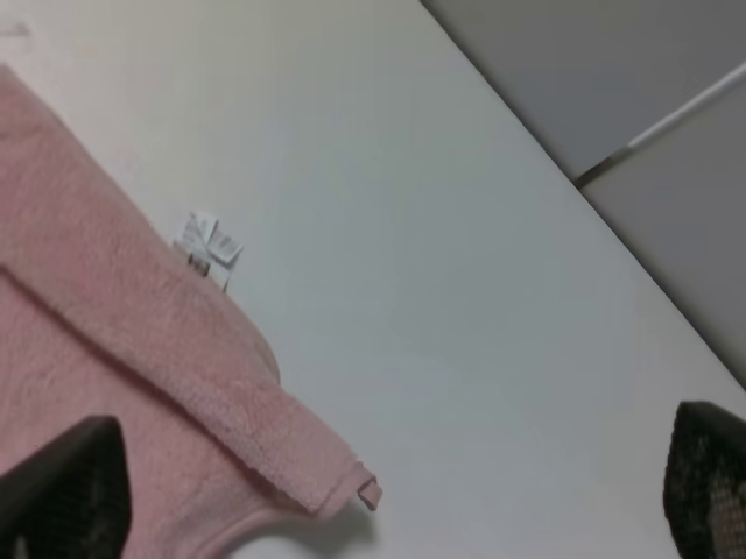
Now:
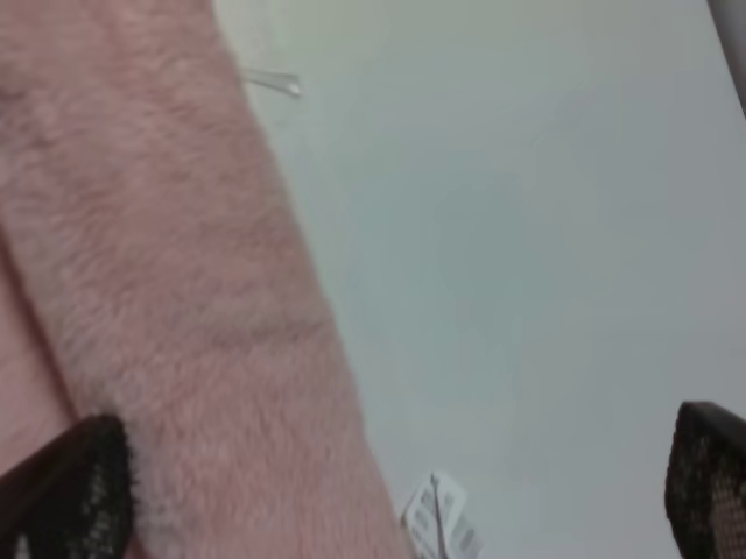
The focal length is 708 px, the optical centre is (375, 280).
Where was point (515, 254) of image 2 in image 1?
[212, 78]
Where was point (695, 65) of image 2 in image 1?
out of view
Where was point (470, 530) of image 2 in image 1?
[226, 237]
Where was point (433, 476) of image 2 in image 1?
[192, 214]
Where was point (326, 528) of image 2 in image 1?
[78, 217]
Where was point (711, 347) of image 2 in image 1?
[397, 99]
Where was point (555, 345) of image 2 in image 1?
[261, 124]
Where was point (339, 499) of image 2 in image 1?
[83, 204]
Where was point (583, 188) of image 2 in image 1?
[254, 25]
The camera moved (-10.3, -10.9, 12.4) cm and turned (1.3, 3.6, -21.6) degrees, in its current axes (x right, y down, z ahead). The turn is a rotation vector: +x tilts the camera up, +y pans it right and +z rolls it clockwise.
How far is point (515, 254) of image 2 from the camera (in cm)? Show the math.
Same point in image 1: (212, 78)
Lens distortion: small
Without the rotation = (212, 78) rotated by (-1.3, -3.6, 21.6) degrees = (251, 38)
Disparity in x = 251 - 515 = -264 px
Pixels from centre = 251 - 375 = -124 px
Depth = (focal length × move right - pixels from centre × move ahead) / disparity = (708 × (-10.3) - (-124) × 12.4) / (-264) = (-7292.4 - (-1537.6)) / (-264) = -5754.8 / (-264) = 21.8 cm
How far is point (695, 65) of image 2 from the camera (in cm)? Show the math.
Same point in image 1: out of view, so can't triangulate
Depth by eye ≈ 28.6 cm
